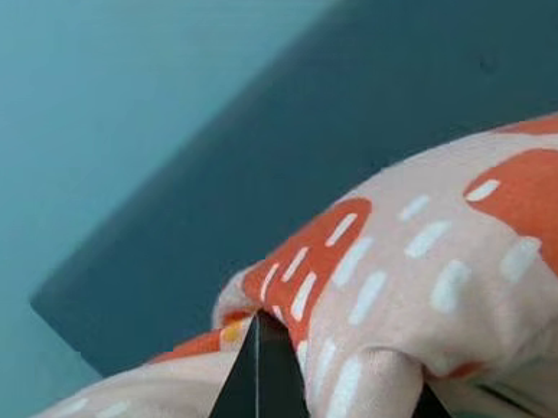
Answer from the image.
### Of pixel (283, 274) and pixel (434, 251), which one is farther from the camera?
pixel (283, 274)

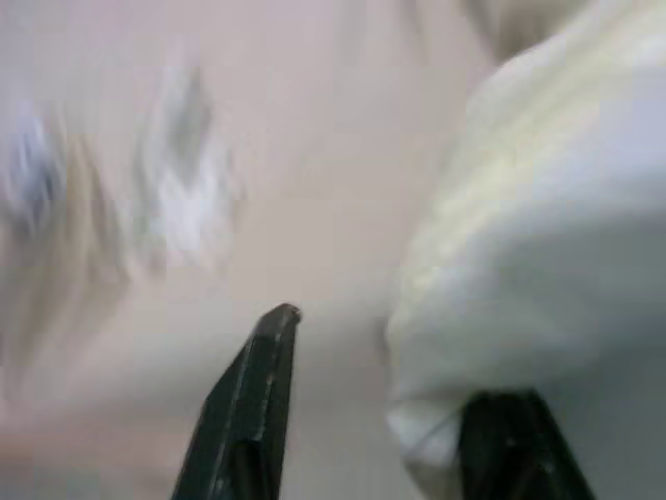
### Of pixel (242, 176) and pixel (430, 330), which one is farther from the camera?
pixel (242, 176)

